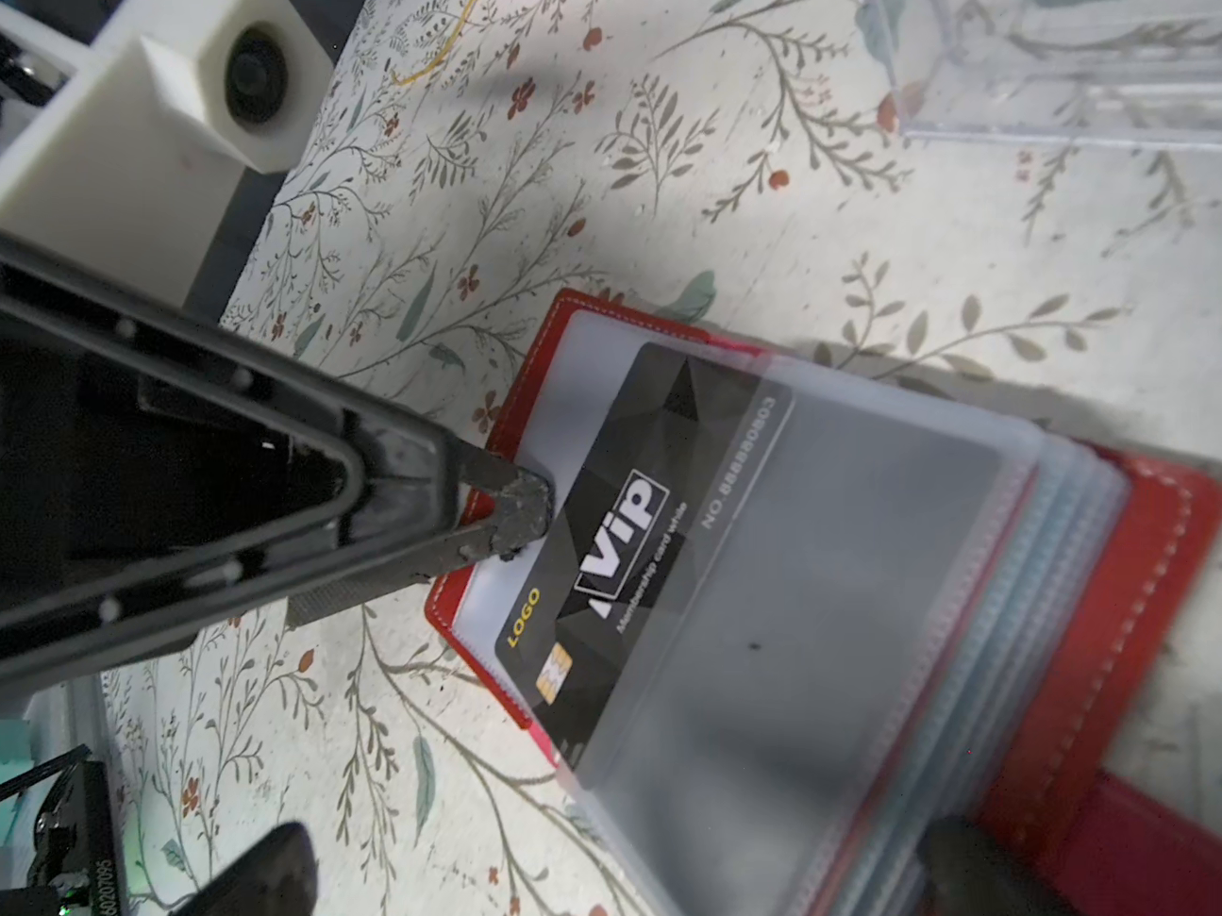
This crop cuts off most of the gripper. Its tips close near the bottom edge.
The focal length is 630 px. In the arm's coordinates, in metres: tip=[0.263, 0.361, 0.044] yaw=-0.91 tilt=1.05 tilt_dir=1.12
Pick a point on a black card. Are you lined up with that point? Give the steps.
Black card: at (692, 424)
Spot straight below the gripper: (686, 859)
Gap right in the image: about 0.003 m
Gap up in the image: about 0.076 m
Image right, in the arm's axes = (cos(yaw), sin(yaw)) = (cos(-0.91), sin(-0.91)) = (0.614, -0.790)
Image up, in the arm's axes = (-sin(yaw), cos(yaw)) = (0.790, 0.614)
Move = gap right * image right + gap up * image up = 0.003 * (0.614, -0.790) + 0.076 * (0.790, 0.614) = (0.062, 0.044) m
Goal = tip + move = (0.263, 0.361) + (0.062, 0.044) = (0.325, 0.405) m
Distance to move = sqrt(0.062^2 + 0.044^2) = 0.076 m
Lined up (within 0.02 m)? 0.076 >= 0.02, so no
